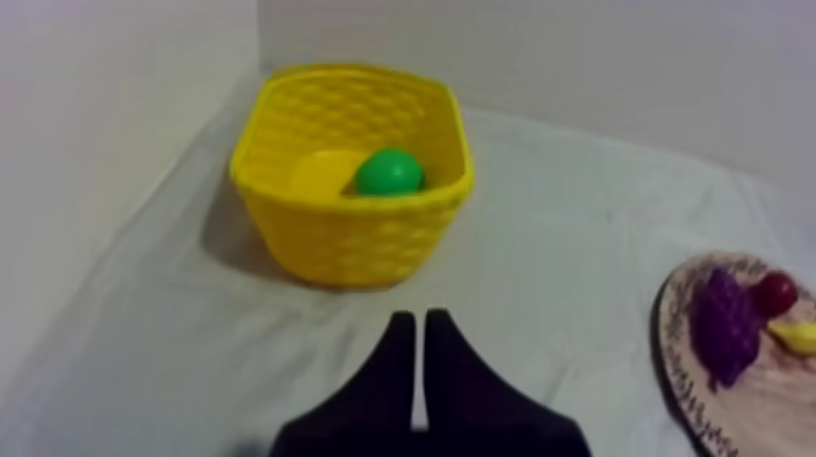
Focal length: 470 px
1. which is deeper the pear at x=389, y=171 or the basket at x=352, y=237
pear
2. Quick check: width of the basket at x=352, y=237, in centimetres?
18.1
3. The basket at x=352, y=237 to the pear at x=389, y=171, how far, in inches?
4.8
